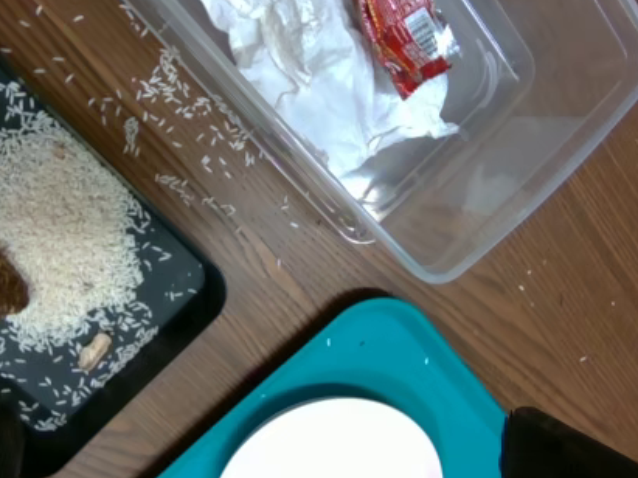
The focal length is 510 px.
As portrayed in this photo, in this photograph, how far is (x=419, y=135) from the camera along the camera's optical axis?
355mm

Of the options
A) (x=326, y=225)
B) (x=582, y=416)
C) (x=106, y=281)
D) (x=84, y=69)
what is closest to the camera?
(x=84, y=69)

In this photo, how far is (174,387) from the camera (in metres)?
0.350

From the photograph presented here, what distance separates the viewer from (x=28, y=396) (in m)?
0.317

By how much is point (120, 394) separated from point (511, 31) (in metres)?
0.368

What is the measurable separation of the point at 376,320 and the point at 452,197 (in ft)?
0.343

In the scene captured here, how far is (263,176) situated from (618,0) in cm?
21.9

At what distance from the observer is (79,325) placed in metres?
0.318

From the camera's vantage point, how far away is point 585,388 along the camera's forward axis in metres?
0.463

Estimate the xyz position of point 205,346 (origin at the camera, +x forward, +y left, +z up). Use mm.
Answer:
(352, 81, -77)

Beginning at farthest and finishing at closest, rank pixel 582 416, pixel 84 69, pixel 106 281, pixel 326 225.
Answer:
pixel 582 416
pixel 326 225
pixel 106 281
pixel 84 69

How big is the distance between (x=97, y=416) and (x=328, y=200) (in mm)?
218

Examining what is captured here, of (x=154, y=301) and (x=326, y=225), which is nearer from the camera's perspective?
(x=154, y=301)

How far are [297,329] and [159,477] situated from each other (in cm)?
14.5

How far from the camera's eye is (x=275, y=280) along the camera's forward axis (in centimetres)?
35.8

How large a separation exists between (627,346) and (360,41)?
1.184 feet

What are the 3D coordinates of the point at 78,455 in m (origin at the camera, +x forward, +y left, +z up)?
(0.338, 0.171, -0.154)

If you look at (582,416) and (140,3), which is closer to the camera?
(140,3)

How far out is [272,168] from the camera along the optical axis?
344 millimetres

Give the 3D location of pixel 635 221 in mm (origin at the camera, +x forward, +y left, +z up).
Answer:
(446, -261, 15)

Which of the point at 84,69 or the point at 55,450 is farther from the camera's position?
the point at 55,450

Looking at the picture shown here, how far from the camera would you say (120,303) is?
0.323 m

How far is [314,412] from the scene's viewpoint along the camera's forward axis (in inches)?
14.74
